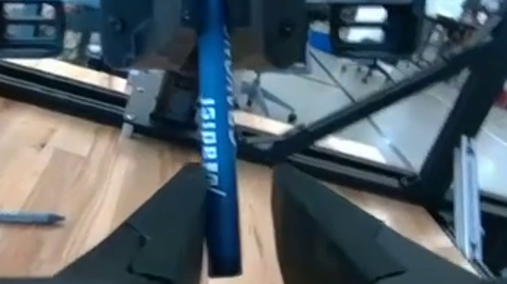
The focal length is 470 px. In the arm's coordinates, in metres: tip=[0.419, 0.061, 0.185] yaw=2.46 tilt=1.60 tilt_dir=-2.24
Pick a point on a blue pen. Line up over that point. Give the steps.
Blue pen: at (216, 117)
Going straight down, the gripper lands at: (246, 188)
Error right in the picture ≈ -0.011 m
Error up in the picture ≈ 0.009 m
Picture right, in the arm's axes = (cos(yaw), sin(yaw)) = (cos(2.46), sin(2.46)) = (-0.777, 0.630)
Picture up, in the arm's axes = (-sin(yaw), cos(yaw)) = (-0.630, -0.777)
Move = error right · picture right + error up · picture up = -0.011 · (-0.777, 0.630) + 0.009 · (-0.630, -0.777) = (0.003, -0.014) m
New position = tip + move = (0.419, 0.061) + (0.003, -0.014) = (0.422, 0.047) m
Length of the move = √(0.003² + (-0.014)²) = 0.014 m
Already lined up (within 0.02 m)? 0.014 < 0.02, so yes
